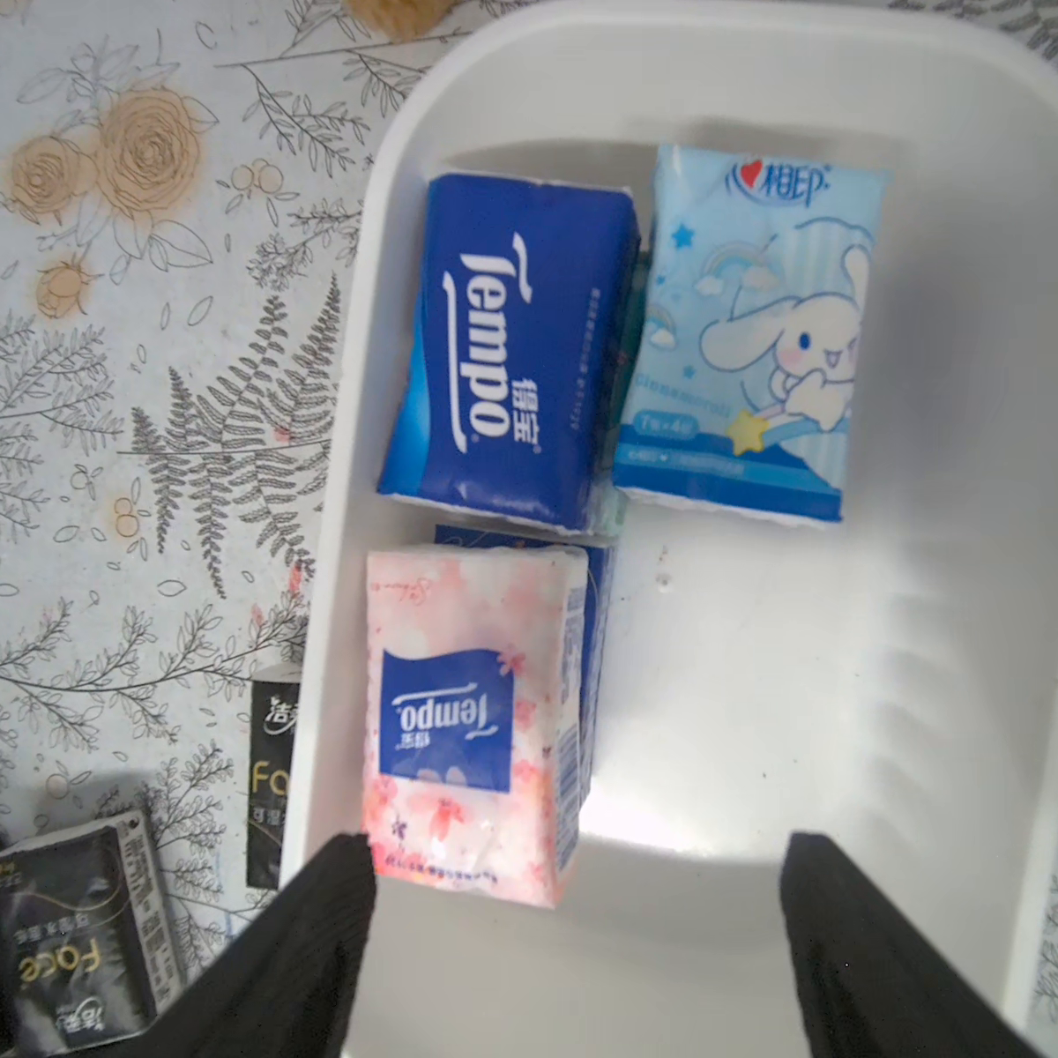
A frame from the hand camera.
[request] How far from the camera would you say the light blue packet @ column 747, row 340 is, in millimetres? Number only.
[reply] 127
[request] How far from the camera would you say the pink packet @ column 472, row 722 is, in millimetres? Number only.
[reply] 133
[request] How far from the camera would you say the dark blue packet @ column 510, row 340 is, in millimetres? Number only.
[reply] 133
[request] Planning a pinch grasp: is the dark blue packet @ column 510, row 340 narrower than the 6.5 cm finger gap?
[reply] yes
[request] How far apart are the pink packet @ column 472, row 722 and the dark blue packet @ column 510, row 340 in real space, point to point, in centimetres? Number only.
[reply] 8.0
